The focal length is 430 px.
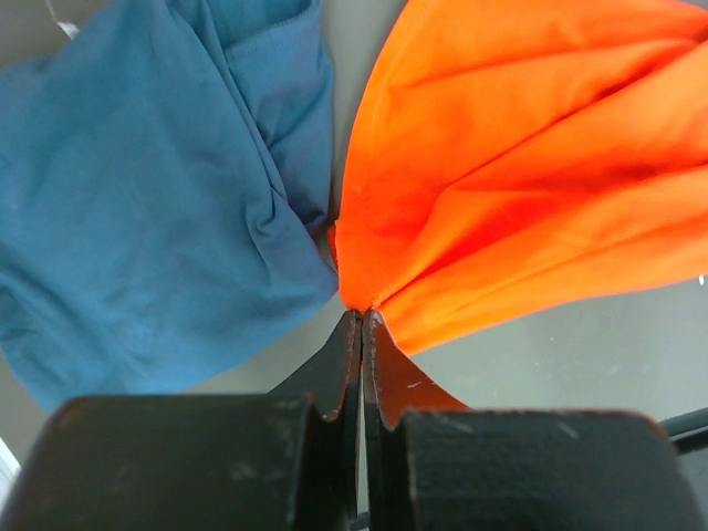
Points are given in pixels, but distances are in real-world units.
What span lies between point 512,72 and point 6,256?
1.069 ft

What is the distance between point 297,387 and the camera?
0.083 metres

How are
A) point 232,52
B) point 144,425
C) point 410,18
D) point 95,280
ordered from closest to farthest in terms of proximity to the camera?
point 144,425
point 232,52
point 410,18
point 95,280

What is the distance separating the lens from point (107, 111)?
233mm

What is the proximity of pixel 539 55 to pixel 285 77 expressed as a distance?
0.505 feet

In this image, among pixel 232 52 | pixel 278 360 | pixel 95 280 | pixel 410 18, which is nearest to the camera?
pixel 232 52

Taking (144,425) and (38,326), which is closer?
(144,425)

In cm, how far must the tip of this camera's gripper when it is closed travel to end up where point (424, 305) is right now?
12.2

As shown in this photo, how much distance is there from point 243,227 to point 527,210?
0.173 meters

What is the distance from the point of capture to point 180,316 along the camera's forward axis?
265 millimetres

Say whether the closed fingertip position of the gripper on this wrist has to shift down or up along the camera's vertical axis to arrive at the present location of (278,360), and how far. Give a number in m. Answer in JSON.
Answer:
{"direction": "down", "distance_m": 0.050}

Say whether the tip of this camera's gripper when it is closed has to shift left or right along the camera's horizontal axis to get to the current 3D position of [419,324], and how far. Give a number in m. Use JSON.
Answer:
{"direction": "right", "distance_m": 0.037}

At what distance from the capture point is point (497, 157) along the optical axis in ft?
0.897

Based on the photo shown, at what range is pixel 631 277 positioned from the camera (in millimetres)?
280

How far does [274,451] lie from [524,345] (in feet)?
1.073

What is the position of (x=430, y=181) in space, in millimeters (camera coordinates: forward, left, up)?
(277, -46, 54)

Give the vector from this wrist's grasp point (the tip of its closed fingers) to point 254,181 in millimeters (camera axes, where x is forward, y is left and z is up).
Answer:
(98, 61, 67)

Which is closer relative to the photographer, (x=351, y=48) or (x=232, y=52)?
(x=232, y=52)

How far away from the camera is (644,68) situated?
26.0 centimetres

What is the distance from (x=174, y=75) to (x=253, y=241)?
0.096 meters

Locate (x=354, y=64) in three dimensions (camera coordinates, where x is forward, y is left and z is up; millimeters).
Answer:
(262, 3, 123)

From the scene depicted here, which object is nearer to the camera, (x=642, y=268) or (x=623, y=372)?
(x=642, y=268)

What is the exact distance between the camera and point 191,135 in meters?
0.239

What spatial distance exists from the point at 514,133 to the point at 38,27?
0.939ft

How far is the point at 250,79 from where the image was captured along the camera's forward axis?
0.228m

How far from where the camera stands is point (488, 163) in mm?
274

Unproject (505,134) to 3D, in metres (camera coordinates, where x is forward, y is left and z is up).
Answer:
(0.271, -0.091, 0.083)
